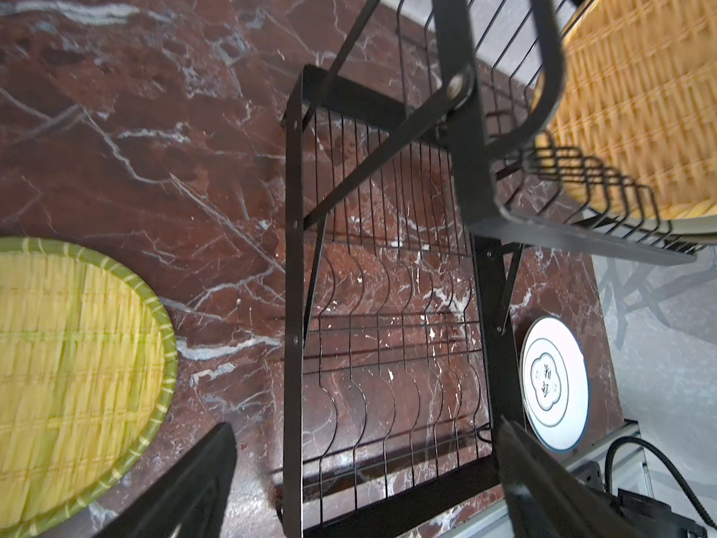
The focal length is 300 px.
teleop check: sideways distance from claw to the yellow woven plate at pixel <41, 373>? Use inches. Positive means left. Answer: 9.1
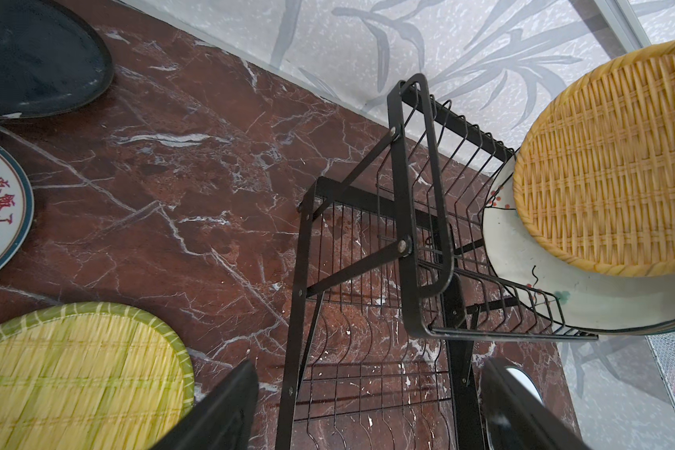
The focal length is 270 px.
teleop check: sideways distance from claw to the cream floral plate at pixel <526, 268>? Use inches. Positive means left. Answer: -6.8
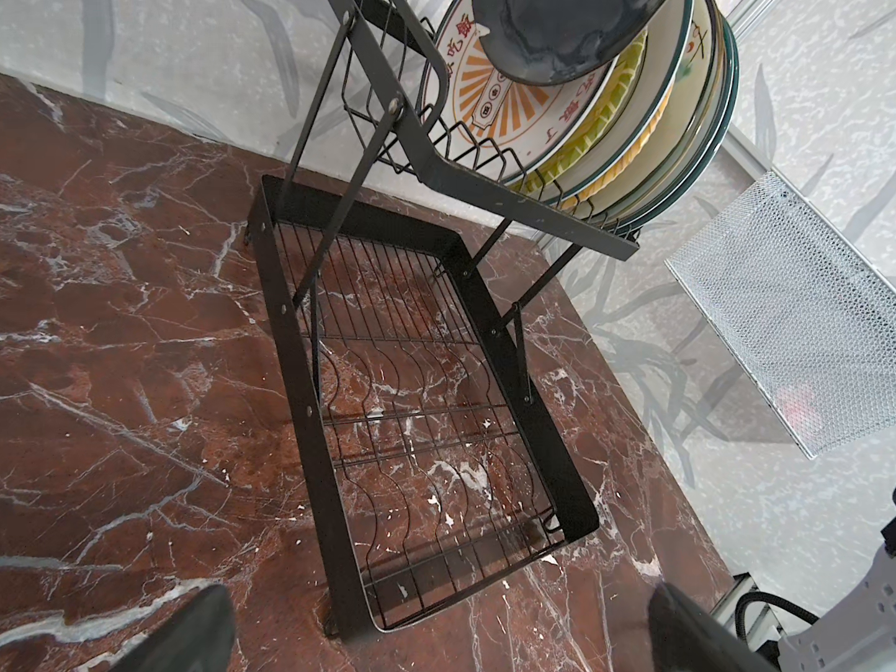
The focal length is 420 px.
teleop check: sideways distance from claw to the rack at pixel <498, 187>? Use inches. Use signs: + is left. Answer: -1.4
